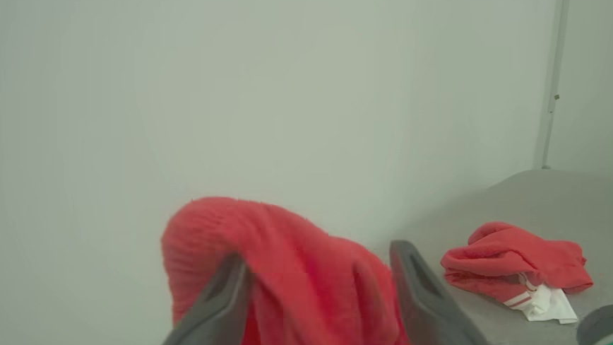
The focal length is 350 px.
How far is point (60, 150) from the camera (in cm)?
41.7
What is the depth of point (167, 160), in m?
0.51
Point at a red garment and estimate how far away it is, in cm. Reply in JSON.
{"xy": [506, 254], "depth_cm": 47.4}
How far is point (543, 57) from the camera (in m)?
1.22
